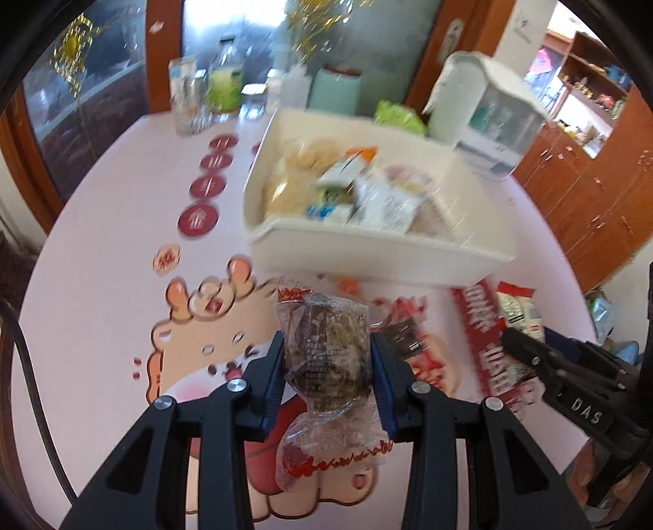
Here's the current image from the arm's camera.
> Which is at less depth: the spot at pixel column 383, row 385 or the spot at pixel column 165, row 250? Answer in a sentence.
The spot at pixel column 383, row 385 is in front.
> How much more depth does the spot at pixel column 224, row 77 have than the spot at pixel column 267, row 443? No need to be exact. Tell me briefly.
By about 17 cm.
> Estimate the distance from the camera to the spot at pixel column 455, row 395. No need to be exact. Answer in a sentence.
The spot at pixel column 455, row 395 sits about 23 cm away.
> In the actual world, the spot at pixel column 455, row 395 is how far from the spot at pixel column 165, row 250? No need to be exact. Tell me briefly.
~37 cm
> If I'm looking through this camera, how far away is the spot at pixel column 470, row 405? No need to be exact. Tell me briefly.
Somewhere near 7 cm.
